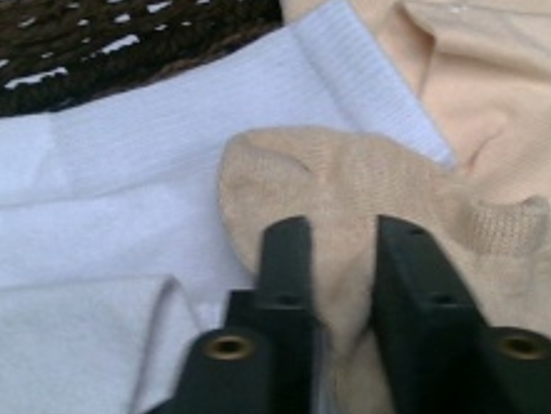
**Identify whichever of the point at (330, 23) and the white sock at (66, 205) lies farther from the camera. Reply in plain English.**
Probably the point at (330, 23).

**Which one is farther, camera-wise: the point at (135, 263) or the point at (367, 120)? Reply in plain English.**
The point at (367, 120) is the farther one.

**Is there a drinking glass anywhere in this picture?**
No, there isn't a drinking glass in view.

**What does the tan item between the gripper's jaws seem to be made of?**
Knitted fabric

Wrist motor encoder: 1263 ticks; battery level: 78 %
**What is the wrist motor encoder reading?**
1263 ticks

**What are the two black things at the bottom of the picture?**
The gripper's fingers

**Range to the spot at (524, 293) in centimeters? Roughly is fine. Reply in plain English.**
Around 10 centimeters.

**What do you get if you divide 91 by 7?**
13

